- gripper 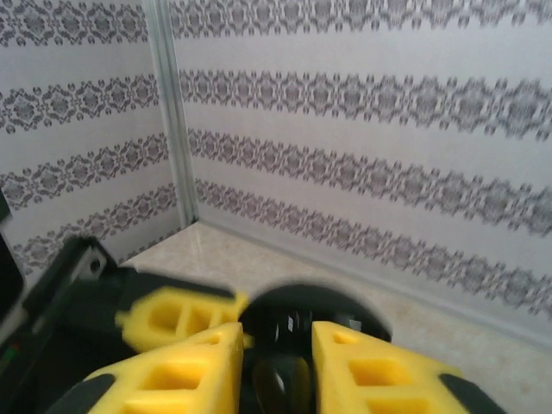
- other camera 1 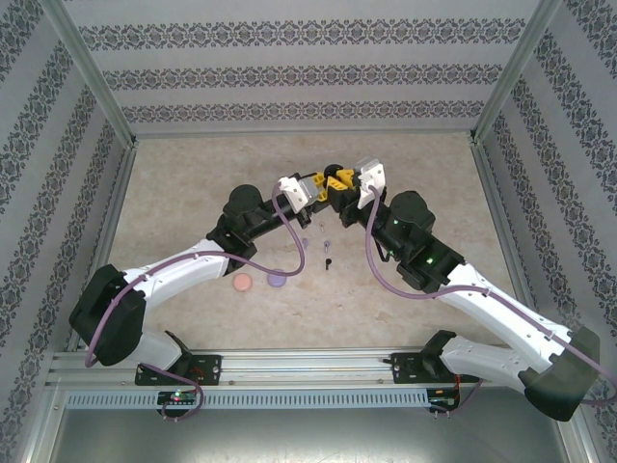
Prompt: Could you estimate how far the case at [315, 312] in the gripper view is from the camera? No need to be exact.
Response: 10 cm

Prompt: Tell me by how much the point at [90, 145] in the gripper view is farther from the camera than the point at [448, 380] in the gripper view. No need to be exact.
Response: 64 cm

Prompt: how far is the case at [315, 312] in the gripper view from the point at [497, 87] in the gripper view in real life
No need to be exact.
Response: 49 cm

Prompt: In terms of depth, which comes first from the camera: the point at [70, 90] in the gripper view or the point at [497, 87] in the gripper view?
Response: the point at [497, 87] in the gripper view

